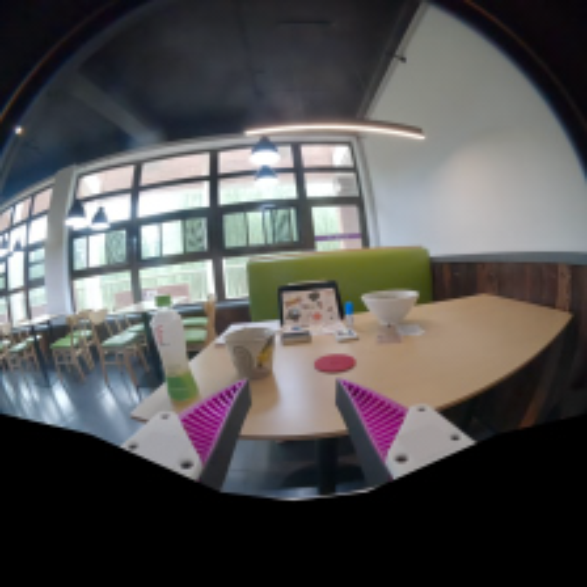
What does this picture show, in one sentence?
It shows a gripper in front of a wooden table with a bottle, a bowl and other small items in what looks like a dining area with large windows.
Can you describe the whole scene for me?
A gripper with two magenta-ribbed fingers faces a light wooden table holding a white and green bottle, a paper-cup-like container, a white bowl, a red round mat and a dark-framed sticker-covered item. Behind the table is a green bench seat against a white wall with dark wood panelling. To the left are wooden chairs with green seats, large windows and hanging lamps.
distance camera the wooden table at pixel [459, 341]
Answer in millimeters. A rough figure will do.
448mm, roughly.
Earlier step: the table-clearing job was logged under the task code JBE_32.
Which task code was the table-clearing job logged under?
JBE_32
